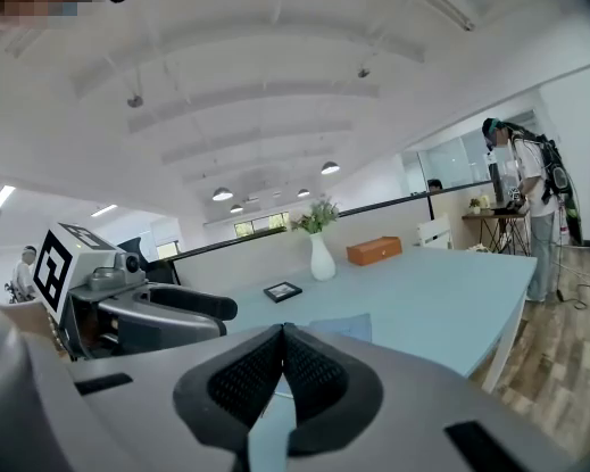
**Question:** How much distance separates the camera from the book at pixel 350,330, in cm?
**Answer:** around 32.8 cm

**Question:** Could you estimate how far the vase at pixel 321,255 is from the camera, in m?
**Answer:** around 0.700 m

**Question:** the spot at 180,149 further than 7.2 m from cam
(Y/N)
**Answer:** N

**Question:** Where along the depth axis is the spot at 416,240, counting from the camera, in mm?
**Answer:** around 1100 mm

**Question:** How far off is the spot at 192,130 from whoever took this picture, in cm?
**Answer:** around 299.3 cm

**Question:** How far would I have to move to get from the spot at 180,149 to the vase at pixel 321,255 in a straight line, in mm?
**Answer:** around 4353 mm

